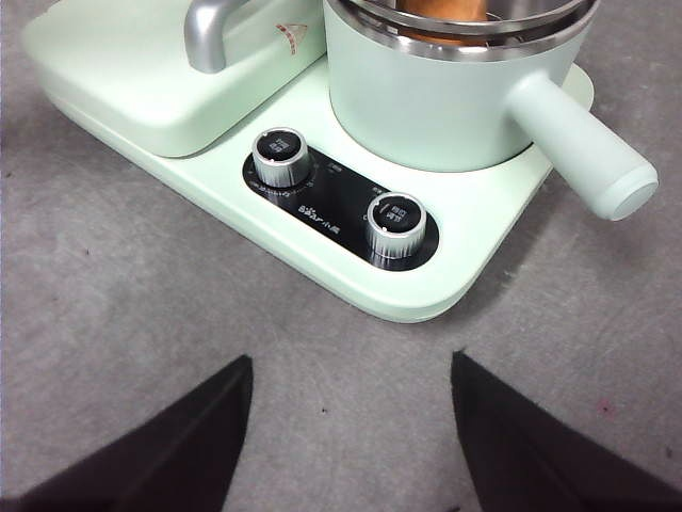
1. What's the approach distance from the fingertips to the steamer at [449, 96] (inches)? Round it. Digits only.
6
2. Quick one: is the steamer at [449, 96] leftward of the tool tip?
no
